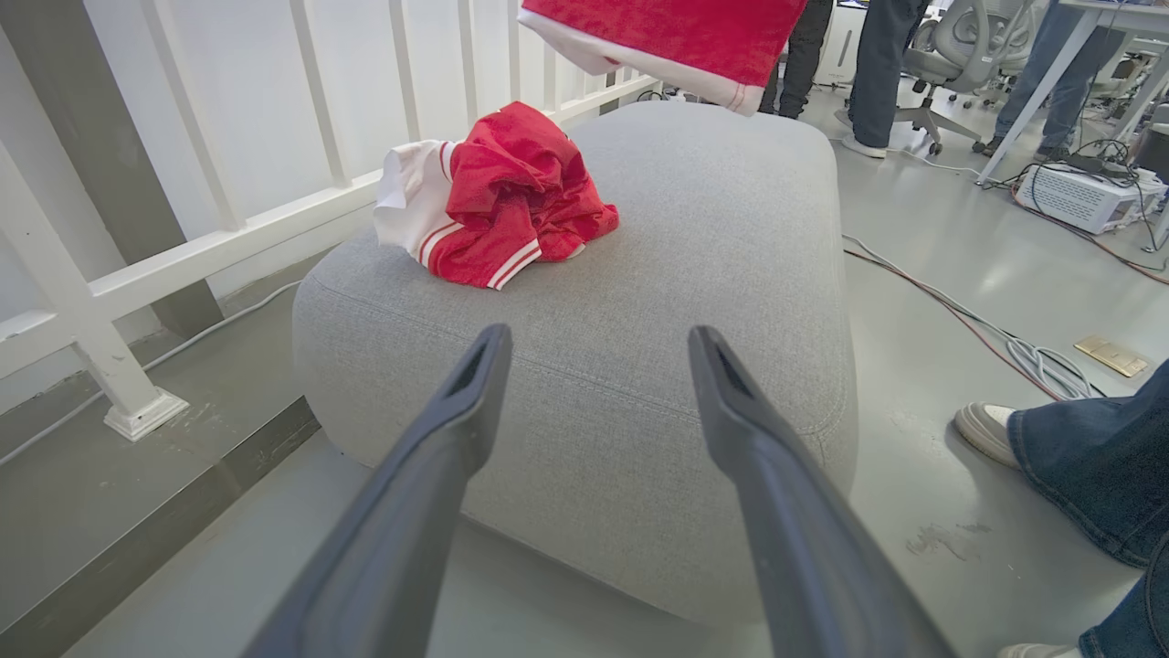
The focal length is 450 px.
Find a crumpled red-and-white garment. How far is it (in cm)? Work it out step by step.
Pixel: (502, 201)
Opposite edges: (387, 244), (582, 158)
Size in pixels = √((582 − 387)² + (244 − 158)²) = 213 px
Actual size ≈ 19.2 cm
Depth = focal length × actual size ÷ size in pixels = 450 × 19.2 ÷ 213 = 40.6 cm
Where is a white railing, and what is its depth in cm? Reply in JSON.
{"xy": [228, 238], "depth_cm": 60.8}
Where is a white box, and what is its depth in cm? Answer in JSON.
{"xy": [1078, 197], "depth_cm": 159.7}
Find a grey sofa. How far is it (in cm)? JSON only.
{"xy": [695, 275], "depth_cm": 41.2}
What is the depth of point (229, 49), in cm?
75.1
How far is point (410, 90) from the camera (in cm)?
83.9
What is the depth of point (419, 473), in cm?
7.1
